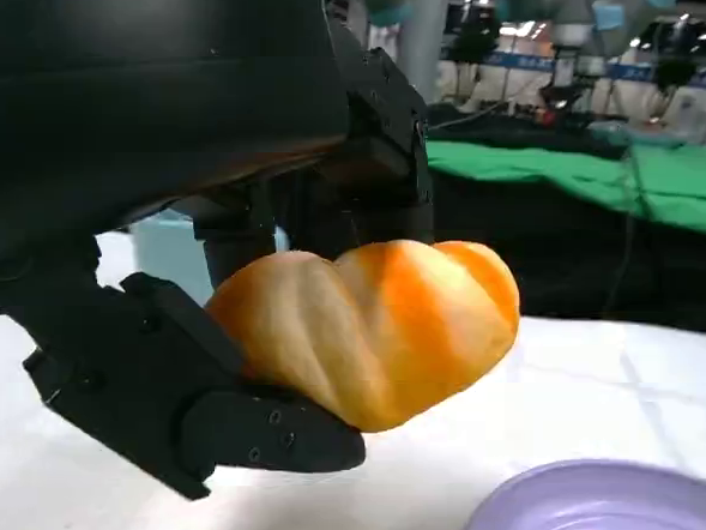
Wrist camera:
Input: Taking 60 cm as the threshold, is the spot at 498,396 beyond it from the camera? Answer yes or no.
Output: No
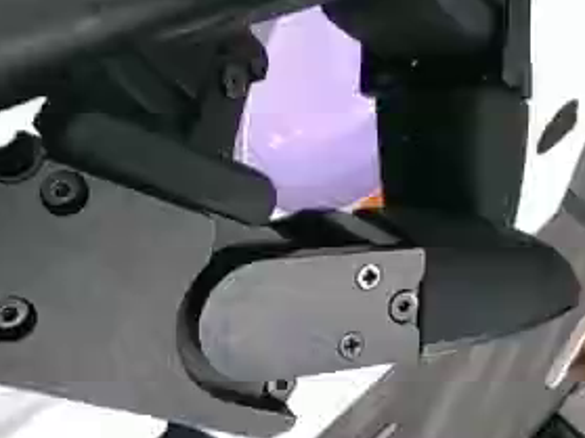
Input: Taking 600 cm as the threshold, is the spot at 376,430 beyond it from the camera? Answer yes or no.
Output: No
